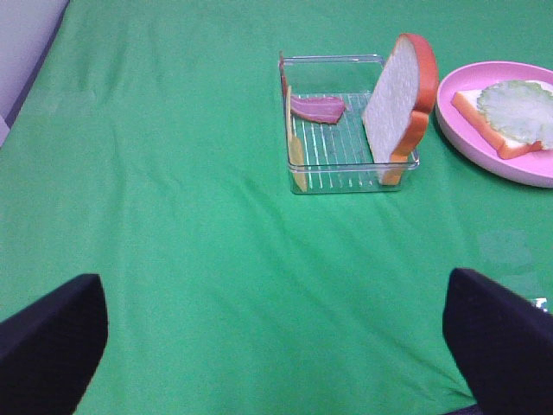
Is the surface at (321,146) in excess of 280 mm from the lens?
[A] Yes
[B] No
[A] Yes
Distance of the surface at (116,347) from camera < 300 mm?
[A] No
[B] Yes
[A] No
what depth is the surface at (22,362) at
[A] 330 mm
[B] 208 mm
[C] 132 mm
[D] 83 mm
[D] 83 mm
How much distance separates the camera from the surface at (160,22)?
[A] 682 mm
[B] 375 mm
[C] 207 mm
[D] 1241 mm
[A] 682 mm
camera to the surface at (116,233) longer than camera to the surface at (476,111)?
[A] Yes
[B] No
[B] No
